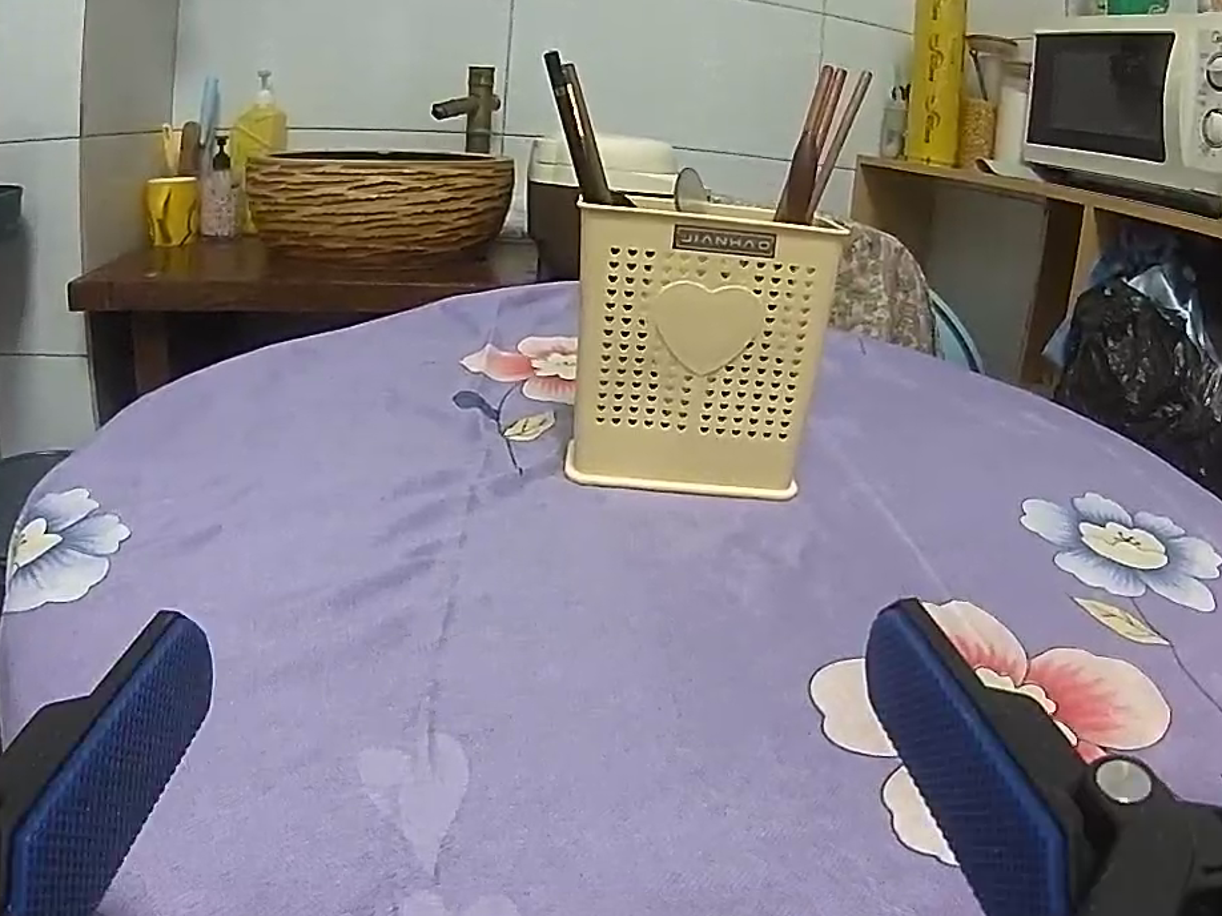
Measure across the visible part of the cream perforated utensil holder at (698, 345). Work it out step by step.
Real size ≈ 13.0 cm
Opposite edges: (579, 339), (820, 357)
Size in pixels = √((820 − 579)² + (357 − 339)²) = 242 px
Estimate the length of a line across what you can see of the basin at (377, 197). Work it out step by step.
Real size ≈ 13.6 cm
Opposite edges: (380, 153), (380, 261)
Size in pixels = 261 − 153 = 108 px
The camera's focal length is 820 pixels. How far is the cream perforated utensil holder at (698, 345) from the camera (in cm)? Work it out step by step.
Depth = focal length × real size / size in pixels = 820 × 13.0 / 242 = 44.0 cm
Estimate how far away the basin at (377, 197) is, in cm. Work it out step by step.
Depth = focal length × real size / size in pixels = 820 × 13.6 / 108 = 103.3 cm
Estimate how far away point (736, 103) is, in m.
1.42
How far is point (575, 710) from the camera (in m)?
0.27
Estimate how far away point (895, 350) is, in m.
0.75
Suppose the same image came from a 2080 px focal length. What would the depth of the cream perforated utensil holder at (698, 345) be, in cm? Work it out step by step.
Depth = focal length × real size / size in pixels = 2080 × 13.0 / 242 = 111.7 cm
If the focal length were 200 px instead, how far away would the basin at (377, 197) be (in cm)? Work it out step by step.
Depth = focal length × real size / size in pixels = 200 × 13.6 / 108 = 25.2 cm
